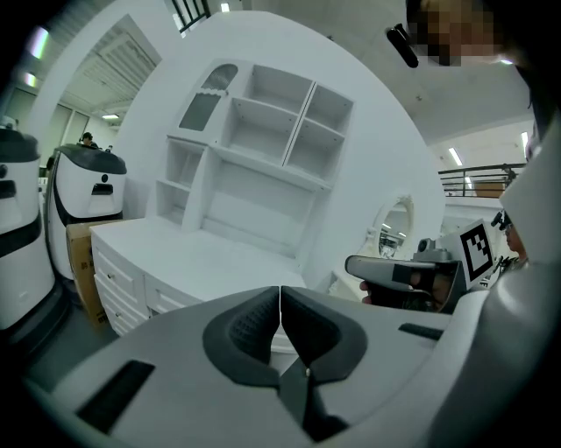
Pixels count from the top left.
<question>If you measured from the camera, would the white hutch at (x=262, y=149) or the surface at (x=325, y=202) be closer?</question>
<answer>the surface at (x=325, y=202)</answer>
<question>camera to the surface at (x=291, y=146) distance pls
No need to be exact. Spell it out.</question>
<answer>twenty-six inches</answer>
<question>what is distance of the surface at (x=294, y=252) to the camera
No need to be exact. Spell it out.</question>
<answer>thirty-eight inches</answer>
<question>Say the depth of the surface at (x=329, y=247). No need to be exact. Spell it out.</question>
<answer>forty-one inches</answer>
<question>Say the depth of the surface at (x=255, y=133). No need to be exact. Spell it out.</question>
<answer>thirty-four inches</answer>
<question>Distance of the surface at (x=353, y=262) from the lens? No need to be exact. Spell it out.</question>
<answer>six inches</answer>
